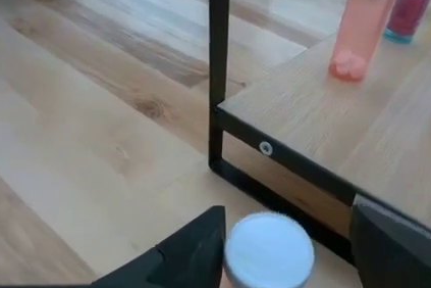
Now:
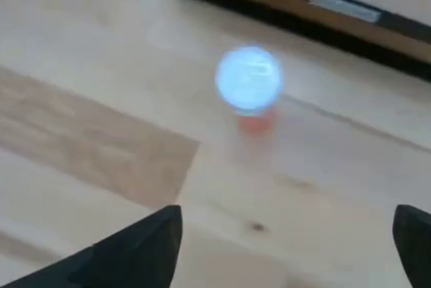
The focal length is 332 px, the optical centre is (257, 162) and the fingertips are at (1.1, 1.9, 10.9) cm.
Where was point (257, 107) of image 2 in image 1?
out of view
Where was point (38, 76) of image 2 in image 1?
[24, 196]
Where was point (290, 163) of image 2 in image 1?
out of view
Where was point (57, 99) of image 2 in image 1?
[24, 221]
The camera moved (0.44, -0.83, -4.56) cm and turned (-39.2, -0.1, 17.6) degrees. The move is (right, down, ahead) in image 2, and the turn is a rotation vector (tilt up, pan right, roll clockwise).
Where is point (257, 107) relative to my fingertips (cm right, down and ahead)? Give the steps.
Same point in image 1: out of view, so can't triangulate
Estimated depth ≈ 14.1 cm
Right of the camera = (x - centre x) × depth / focal length = (257 - 257) × 14.1 / 332 = 0.0 cm
Down from the camera = (y - centre y) × depth / focal length = (107 - 162) × 14.1 / 332 = -2.3 cm
From the fingertips = (right, down, depth) - fingertips = (0.0, -2.3, 14.1) - (1.1, 1.9, 10.9) = (-1.1, -4.2, 3.2) cm
If I closed now, would that point be between the fingertips? no
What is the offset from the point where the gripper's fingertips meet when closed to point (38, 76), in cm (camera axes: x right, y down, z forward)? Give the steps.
Same point in image 1: (24, 196)
Lens distortion: small
Without the rotation = (24, 196) rotated by (39.2, 0.1, -17.6) degrees = (-13, 34)
Parallax in x = -13 - 38 = -51 px
Pixels from centre = -13 - 257 = -270 px
Depth = (focal length × move right - pixels from centre × move ahead) / parallax = (332 × 0.44 - (-270) × (-4.56)) / (-51) = (146.08 - 1231.2) / (-51) = -1085.12 / (-51) = 21.3 cm
Right of the camera ≈ -14.3 cm
Down from the camera ≈ -5.6 cm
From the fingertips = (right, down, depth) - fingertips = (-14.3, -5.6, 21.3) - (1.1, 1.9, 10.9) = (-15.4, -7.5, 10.4) cm
If I closed now, would that point be between the fingertips? no
